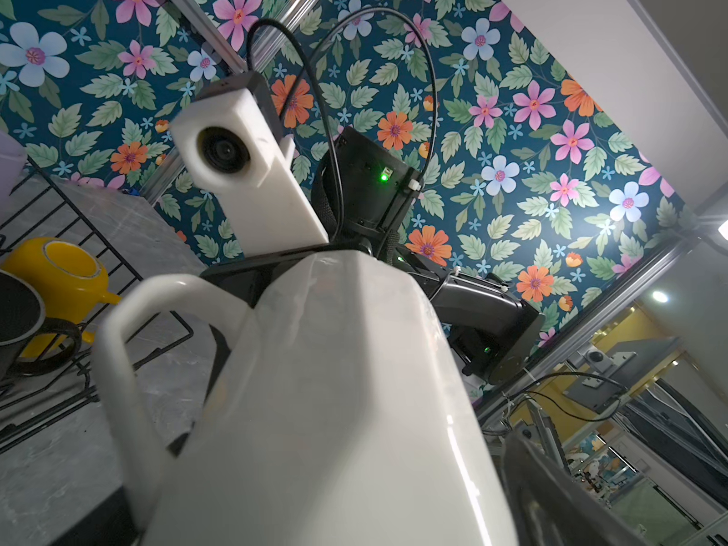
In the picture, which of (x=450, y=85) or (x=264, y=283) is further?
(x=450, y=85)

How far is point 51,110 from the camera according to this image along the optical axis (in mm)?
503

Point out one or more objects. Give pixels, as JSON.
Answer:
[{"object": "white mug", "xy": [335, 401]}]

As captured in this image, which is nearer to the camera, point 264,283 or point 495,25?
point 264,283

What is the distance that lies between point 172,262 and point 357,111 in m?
0.560

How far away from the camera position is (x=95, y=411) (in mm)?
343

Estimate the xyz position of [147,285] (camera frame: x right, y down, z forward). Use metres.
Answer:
(-0.070, 0.004, 0.096)

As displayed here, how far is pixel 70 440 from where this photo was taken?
30.7cm

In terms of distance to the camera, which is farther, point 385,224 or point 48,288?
point 48,288

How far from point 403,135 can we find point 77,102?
659 mm

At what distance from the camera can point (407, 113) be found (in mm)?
769

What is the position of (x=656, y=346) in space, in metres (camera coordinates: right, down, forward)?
(0.624, 0.148, 0.672)

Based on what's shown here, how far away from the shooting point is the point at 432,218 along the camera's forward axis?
79.0cm

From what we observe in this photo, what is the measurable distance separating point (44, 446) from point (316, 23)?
2.979ft

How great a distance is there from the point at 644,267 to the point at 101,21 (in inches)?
46.43

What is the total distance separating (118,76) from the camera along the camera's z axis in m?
0.552

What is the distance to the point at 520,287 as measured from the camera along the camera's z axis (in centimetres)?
79.3

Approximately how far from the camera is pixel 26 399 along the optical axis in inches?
11.13
